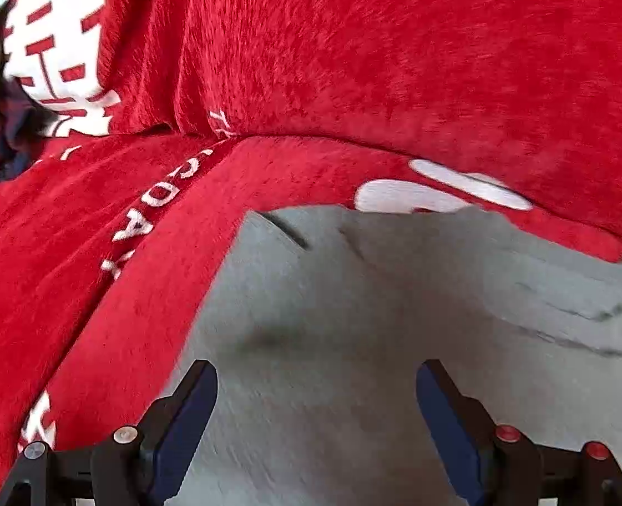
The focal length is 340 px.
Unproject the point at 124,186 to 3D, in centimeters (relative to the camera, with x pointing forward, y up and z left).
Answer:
(31.2, 7.2, 19.3)

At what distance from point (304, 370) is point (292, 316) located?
31mm

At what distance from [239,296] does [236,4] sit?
20.0 cm

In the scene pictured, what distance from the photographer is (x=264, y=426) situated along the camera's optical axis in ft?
0.495

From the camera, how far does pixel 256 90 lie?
0.245m

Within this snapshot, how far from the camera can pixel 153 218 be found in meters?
0.287

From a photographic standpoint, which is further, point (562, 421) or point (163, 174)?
point (163, 174)

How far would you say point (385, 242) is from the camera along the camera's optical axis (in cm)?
20.3

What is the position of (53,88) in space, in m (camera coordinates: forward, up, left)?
(0.343, 0.244, 0.367)

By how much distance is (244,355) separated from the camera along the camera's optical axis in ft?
0.570

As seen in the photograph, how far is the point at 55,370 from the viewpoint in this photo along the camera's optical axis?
21.6cm

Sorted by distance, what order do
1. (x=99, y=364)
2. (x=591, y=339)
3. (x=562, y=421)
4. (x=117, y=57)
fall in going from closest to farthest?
(x=562, y=421) < (x=591, y=339) < (x=99, y=364) < (x=117, y=57)

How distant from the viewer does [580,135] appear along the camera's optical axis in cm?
13.9

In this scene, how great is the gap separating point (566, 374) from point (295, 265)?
6.74 inches

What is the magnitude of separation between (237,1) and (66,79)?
30.5 centimetres

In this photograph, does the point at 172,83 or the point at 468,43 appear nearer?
the point at 468,43

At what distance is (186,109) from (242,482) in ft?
1.052

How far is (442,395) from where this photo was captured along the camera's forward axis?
0.289 feet

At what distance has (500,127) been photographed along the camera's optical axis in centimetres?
16.9

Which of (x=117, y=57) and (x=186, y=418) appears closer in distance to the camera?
(x=186, y=418)

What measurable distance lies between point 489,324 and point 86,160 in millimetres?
428

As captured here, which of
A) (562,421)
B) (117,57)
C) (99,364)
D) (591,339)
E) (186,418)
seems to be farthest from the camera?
(117,57)

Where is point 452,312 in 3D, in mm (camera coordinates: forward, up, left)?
(173, -32, -77)
